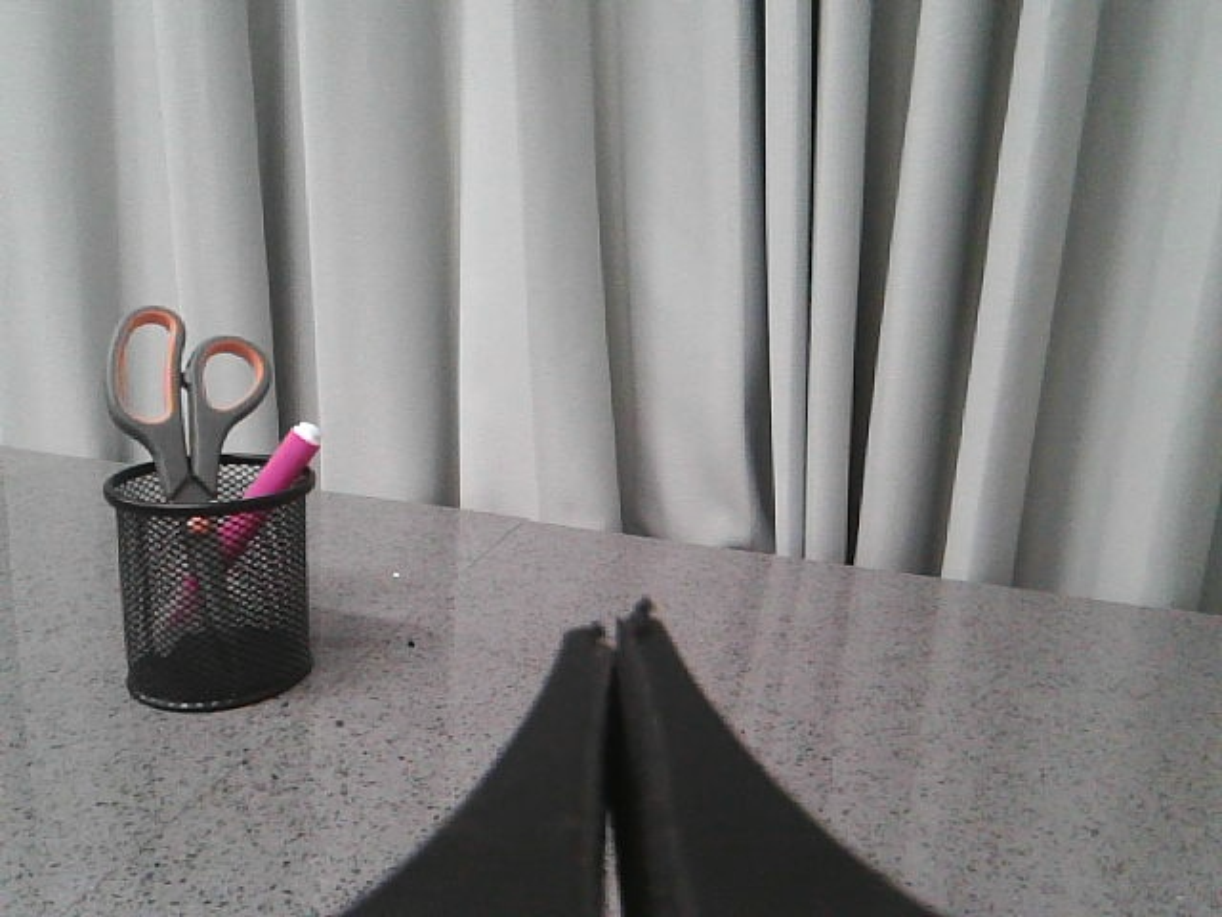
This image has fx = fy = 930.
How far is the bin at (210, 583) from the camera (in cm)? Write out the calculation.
Actual size ≈ 9.6 cm
Edges: (210, 503), (230, 708)
Apparent size = √((230 - 210)² + (708 - 503)²) = 206 px
Depth = focal length × actual size / apparent size = 930 × 9.6 / 206 = 43.3 cm
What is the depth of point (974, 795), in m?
0.391
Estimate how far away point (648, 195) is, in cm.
67.8
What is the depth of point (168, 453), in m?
0.459
